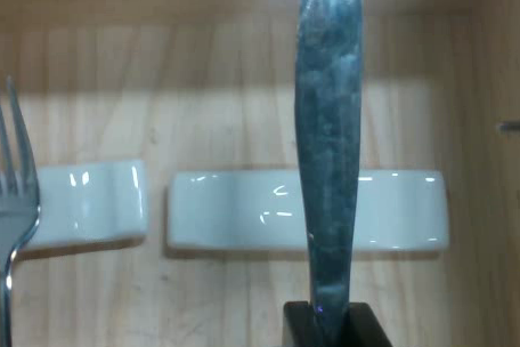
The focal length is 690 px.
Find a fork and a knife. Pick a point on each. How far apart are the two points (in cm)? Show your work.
Fork: pixel (3, 202), depth ≈ 27.3 cm
Knife: pixel (328, 69), depth ≈ 16.2 cm
Offset in the image plane ≈ 11.3 cm
Depth offset = 27.3 - 16.2 = 11.1 cm
Total distance = √(offset in the image plane² + depth offset²) = √(11.3² + 11.1²) = 15.8 cm
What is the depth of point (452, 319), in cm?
27.4
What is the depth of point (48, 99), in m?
0.295
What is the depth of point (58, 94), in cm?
29.5
